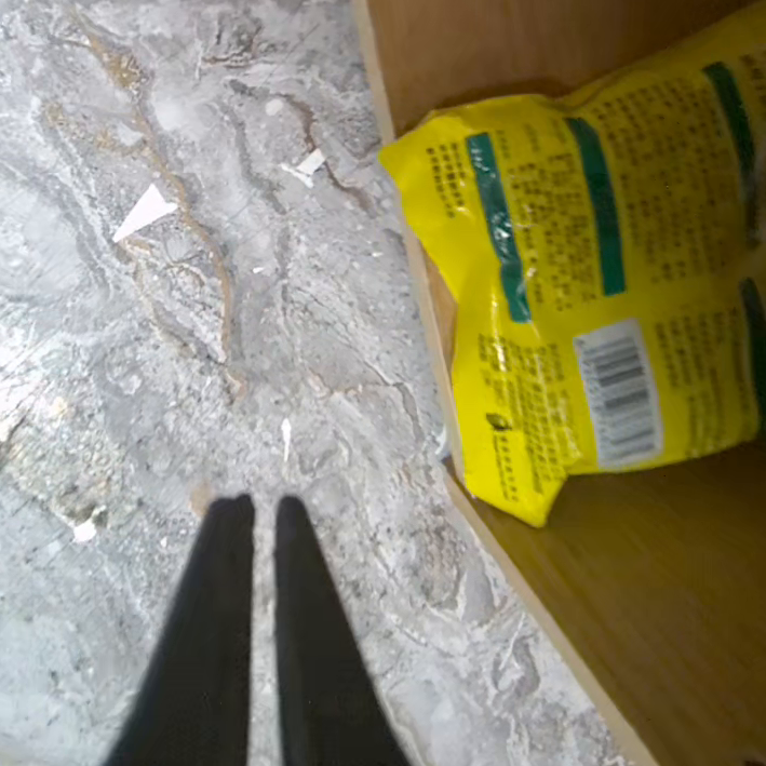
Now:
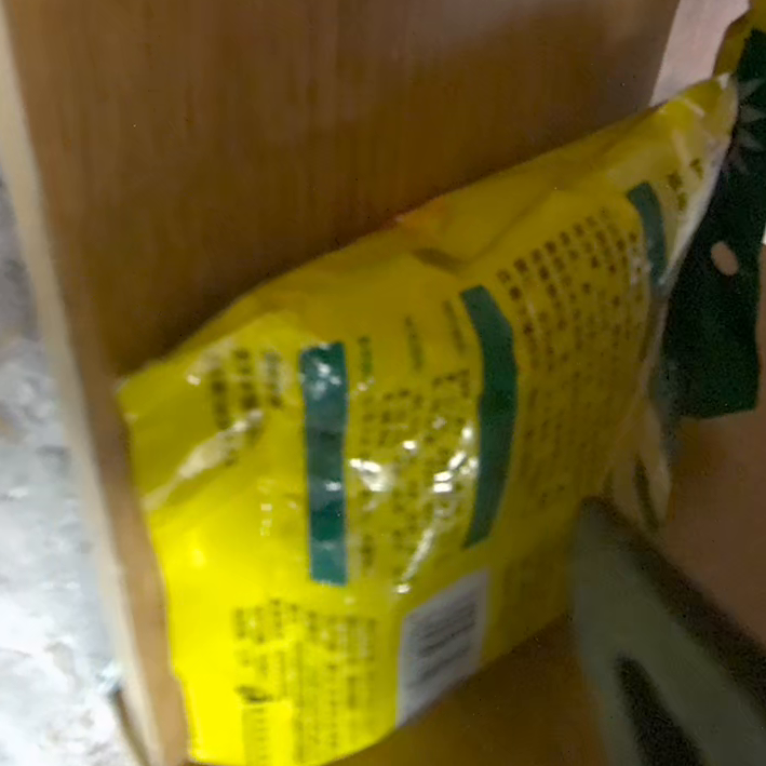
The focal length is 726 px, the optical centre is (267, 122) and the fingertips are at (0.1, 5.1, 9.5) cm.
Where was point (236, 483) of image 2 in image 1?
[458, 232]
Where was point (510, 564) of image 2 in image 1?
[657, 324]
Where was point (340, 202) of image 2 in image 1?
[536, 73]
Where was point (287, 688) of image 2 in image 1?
[517, 418]
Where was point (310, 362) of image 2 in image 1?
[472, 143]
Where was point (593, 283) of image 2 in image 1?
[667, 116]
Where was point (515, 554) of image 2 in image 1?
[658, 316]
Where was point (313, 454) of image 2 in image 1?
[490, 209]
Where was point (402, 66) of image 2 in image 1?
out of view
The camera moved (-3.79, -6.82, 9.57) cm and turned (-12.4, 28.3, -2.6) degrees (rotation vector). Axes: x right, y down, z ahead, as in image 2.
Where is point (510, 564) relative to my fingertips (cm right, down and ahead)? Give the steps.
In image 1: (657, 324)
Lens distortion: small
With the camera's turn undone = (657, 324) rotated by (12.4, -28.3, 2.6) degrees = (255, 153)
Parallax in y = 153 − 564 = -411 px
Pixels from centre = 153 − 122 = 31 px
Depth = (focal length × move down − pixels from centre × move ahead) / parallax = (726 × (-6.82) − 31 × 9.57) / (-411) = (-4951.32 − 296.67) / (-411) = -5247.99 / (-411) = 12.8 cm
Right of the camera ≈ 4.3 cm
Down from the camera ≈ 7.3 cm
From the fingertips = (right, down, depth) − fingertips = (4.3, 7.3, 12.8) − (0.1, 5.1, 9.5) = (4.2, 2.2, 3.3) cm
Would closing now pinch that exact spot? no
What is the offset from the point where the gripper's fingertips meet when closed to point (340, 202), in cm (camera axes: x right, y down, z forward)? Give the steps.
In image 1: (536, 73)
Lens distortion: small
With the camera's turn undone = (536, 73) rotated by (12.4, -28.3, 2.6) degrees = (172, -81)
Parallax in y = -81 − 202 = -283 px
Pixels from centre = -81 − 122 = -203 px
Depth = (focal length × move down − pixels from centre × move ahead) / parallax = (726 × (-6.82) − (-203) × 9.57) / (-283) = (-4951.32 − (-1942.71)) / (-283) = -3008.61 / (-283) = 10.6 cm
Right of the camera = (x − centre x) × depth / focal length = (340 − 267) × 10.6 / 726 = 1.1 cm
Down from the camera = (y − centre y) × depth / focal length = (202 − 122) × 10.6 / 726 = 1.2 cm
From the fingertips = (right, down, depth) − fingertips = (1.1, 1.2, 10.6) − (0.1, 5.1, 9.5) = (1.0, -3.9, 1.1) cm
Would closing now pinch that exact spot? no
